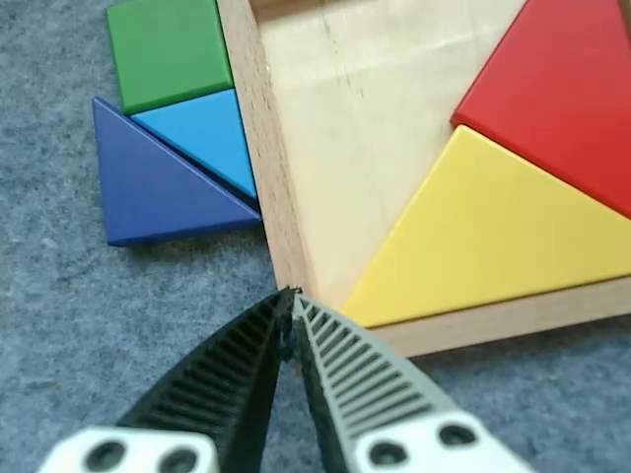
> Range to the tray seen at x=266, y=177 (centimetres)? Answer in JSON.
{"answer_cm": 12.7}
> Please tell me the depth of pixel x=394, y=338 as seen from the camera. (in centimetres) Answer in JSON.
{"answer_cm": 12.0}
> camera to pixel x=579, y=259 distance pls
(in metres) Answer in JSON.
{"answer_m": 0.115}
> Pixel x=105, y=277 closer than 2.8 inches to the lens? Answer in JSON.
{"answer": false}
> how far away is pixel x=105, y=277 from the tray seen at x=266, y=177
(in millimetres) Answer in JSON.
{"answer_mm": 62}
